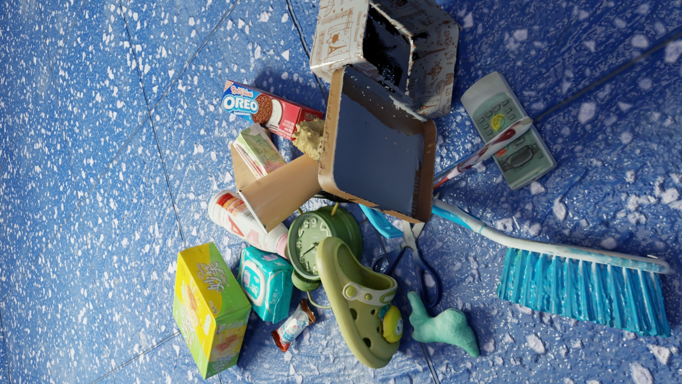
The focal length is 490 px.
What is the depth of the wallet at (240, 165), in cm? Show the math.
Endpoints: (261, 127), (239, 189)
Real size ≈ 11.8 cm
Size in the image = √((261 - 239)² + (189 - 127)²) = 66 px
Distance = focal length × real size / size in the image = 490 × 11.8 / 66 = 87.6 cm
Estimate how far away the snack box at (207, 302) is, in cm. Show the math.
Endpoints: (182, 250), (236, 363)
Real size ≈ 23.0 cm
Size in the image = √((236 - 182)² + (363 - 250)²) = 125 px
Distance = focal length × real size / size in the image = 490 × 23.0 / 125 = 90.2 cm
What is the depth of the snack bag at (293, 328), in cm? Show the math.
Endpoints: (309, 309), (276, 345)
Real size ≈ 8.1 cm
Size in the image = √((309 - 276)² + (345 - 309)²) = 49 px
Distance = focal length × real size / size in the image = 490 × 8.1 / 49 = 81.0 cm
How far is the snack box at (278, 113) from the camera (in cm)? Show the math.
Endpoints: (225, 82), (322, 117)
Real size ≈ 17.3 cm
Size in the image = √((322 - 225)² + (117 - 82)²) = 103 px
Distance = focal length × real size / size in the image = 490 × 17.3 / 103 = 82.3 cm
